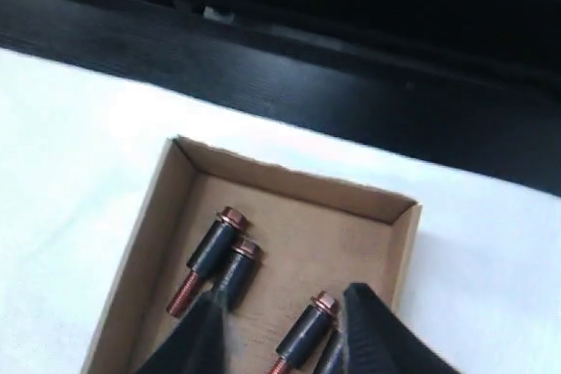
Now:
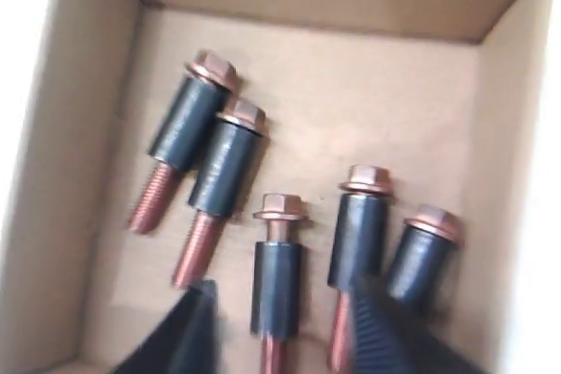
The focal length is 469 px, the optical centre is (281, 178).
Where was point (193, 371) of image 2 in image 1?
on the gripper
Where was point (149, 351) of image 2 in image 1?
on the gripper
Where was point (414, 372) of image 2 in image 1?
on the gripper
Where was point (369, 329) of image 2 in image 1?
on the gripper
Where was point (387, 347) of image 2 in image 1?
on the gripper
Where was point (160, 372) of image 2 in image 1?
on the gripper
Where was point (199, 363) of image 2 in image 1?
on the gripper
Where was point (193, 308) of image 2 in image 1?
on the gripper
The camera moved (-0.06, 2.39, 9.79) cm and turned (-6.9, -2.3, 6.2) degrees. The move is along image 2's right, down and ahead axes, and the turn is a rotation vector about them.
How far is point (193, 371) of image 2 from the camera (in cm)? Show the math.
Match in image 1: it moves with the camera, so can't triangulate
Depth ≈ 8.5 cm
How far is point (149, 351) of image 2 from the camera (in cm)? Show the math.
Match in image 1: it moves with the camera, so can't triangulate
Depth ≈ 8.5 cm
